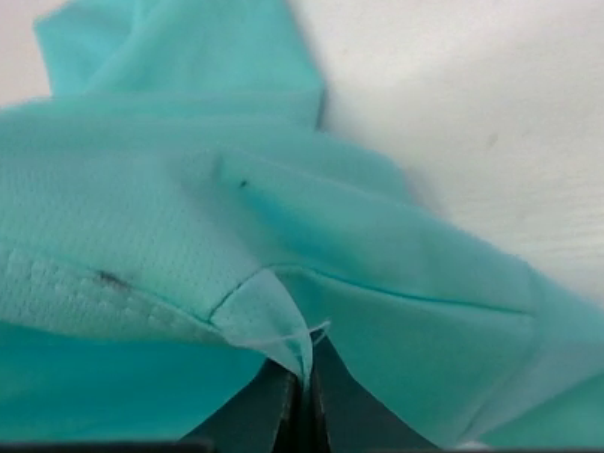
the t-shirt @ (93, 226) ↔ the spot at (335, 9) distance - 9.2 in.
range the spot at (219, 304) to the cloth @ (272, 316) - 0.5 in.
3D distance between the spot at (529, 112) and the spot at (117, 65) - 9.2 in.
